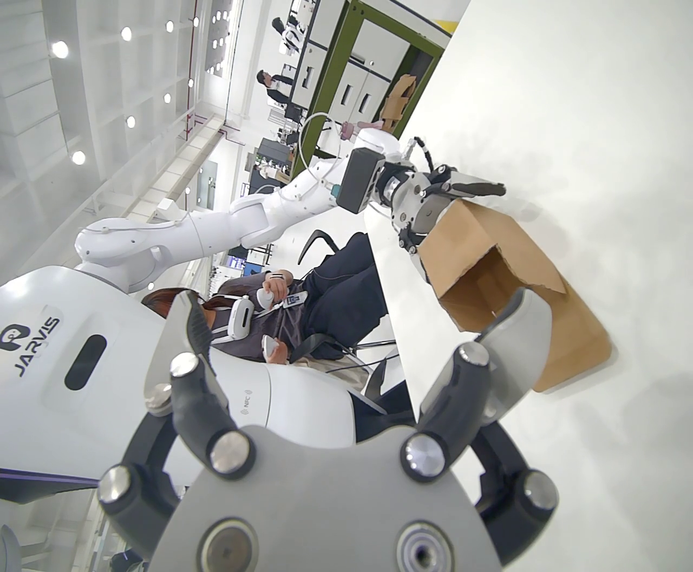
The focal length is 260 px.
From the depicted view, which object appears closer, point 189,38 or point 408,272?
point 408,272

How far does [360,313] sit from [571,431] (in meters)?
0.661

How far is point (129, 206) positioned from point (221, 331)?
5702mm

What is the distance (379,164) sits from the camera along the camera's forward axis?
0.277 meters

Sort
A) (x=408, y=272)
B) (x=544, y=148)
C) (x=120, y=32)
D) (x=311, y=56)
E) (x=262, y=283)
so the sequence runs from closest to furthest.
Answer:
1. (x=544, y=148)
2. (x=408, y=272)
3. (x=262, y=283)
4. (x=311, y=56)
5. (x=120, y=32)

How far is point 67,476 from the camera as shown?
0.262 meters

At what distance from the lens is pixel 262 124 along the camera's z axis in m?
6.224

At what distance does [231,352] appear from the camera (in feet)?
3.183

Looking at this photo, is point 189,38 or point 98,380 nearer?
point 98,380

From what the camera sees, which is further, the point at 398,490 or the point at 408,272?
the point at 408,272

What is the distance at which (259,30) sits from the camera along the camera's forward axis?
4.979m

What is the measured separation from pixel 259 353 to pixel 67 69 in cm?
499.5

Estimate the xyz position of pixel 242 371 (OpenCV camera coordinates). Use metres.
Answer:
(-0.168, 0.171, 0.452)

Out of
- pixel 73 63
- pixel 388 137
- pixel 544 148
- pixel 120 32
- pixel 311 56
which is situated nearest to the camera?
pixel 544 148

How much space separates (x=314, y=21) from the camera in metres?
1.323

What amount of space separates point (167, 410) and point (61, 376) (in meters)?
0.335

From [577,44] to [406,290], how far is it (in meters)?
0.390

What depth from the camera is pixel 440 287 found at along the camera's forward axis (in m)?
0.275

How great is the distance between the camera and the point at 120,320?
1.144ft

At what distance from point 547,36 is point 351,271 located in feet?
2.309

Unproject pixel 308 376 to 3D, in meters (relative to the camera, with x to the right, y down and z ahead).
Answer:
(-0.057, 0.204, 0.512)

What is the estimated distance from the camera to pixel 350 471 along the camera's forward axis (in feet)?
0.185

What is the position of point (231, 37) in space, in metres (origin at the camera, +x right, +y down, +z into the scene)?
(-2.261, -5.107, 5.266)
